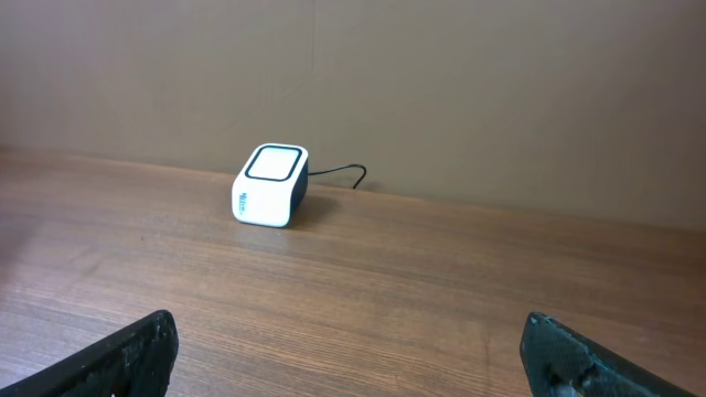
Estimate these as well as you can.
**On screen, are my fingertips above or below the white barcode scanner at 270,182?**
The fingertips appear below the white barcode scanner at 270,182 in the camera image.

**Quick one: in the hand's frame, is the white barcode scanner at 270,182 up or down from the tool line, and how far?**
Move 0.122 meters down.

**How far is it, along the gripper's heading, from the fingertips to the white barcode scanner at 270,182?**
Estimated 0.402 meters.

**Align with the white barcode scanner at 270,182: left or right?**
Left, as far as I can tell.

